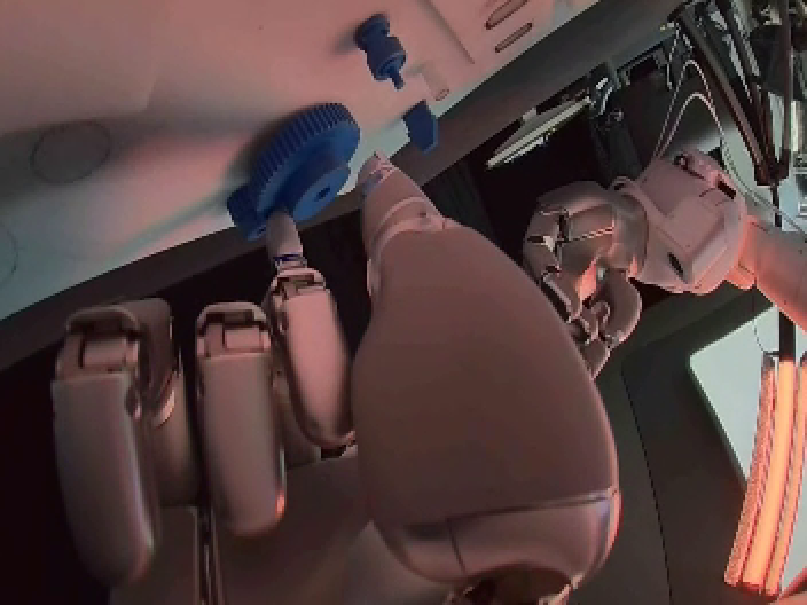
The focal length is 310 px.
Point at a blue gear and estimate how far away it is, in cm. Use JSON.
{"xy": [301, 170], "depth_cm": 13.4}
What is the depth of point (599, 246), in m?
0.22
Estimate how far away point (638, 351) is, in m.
1.90
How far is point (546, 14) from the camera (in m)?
0.14
